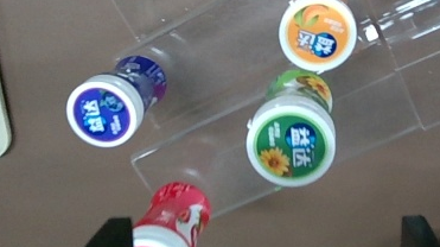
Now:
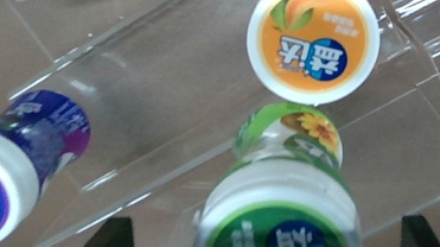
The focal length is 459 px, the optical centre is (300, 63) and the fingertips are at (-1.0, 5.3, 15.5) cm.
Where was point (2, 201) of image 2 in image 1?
[126, 118]
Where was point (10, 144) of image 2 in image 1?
[129, 85]
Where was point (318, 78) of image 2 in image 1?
[319, 56]
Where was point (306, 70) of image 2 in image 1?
[312, 51]
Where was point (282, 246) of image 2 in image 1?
[293, 136]
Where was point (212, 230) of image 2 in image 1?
[258, 127]
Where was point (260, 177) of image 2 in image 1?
[284, 101]
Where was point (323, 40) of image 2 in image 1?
[323, 34]
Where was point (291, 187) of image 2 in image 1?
[300, 107]
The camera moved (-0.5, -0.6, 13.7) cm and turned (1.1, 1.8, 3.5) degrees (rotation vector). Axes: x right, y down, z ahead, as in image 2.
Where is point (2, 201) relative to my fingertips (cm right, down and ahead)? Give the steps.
Match in image 1: (126, 118)
Lens distortion: small
Corrected for the turn = (126, 118) rotated by (-1.1, -1.8, -3.5) degrees = (113, 139)
Shift in x = 113 - 2 = 111 px
Pixels from centre = 113 - 300 = -187 px
Depth = (focal length * move right - pixels from centre * move ahead) / shift = (459 * (-0.5) - (-187) * 13.7) / 111 = (-229.5 - (-2561.9)) / 111 = 2332.4 / 111 = 21.0 cm
Right of the camera ≈ -13.8 cm
Down from the camera ≈ 6.4 cm
From the fingertips = (right, down, depth) - fingertips = (-13.8, 6.4, 21.0) - (-1.0, 5.3, 15.5) = (-12.8, 1.1, 5.5) cm
Would closing now pinch that exact spot? no
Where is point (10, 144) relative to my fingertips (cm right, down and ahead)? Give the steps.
Match in image 1: (129, 85)
Lens distortion: small
Corrected for the turn = (129, 85) rotated by (-1.1, -1.8, -3.5) degrees = (114, 105)
Shift in x = 114 - 10 = 104 px
Pixels from centre = 114 - 300 = -186 px
Depth = (focal length * move right - pixels from centre * move ahead) / shift = (459 * (-0.5) - (-186) * 13.7) / 104 = (-229.5 - (-2548.2)) / 104 = 2318.7 / 104 = 22.3 cm
Right of the camera ≈ -14.3 cm
Down from the camera ≈ 4.0 cm
From the fingertips = (right, down, depth) - fingertips = (-14.3, 4.0, 22.3) - (-1.0, 5.3, 15.5) = (-13.3, -1.3, 6.8) cm
Would closing now pinch that exact spot? no
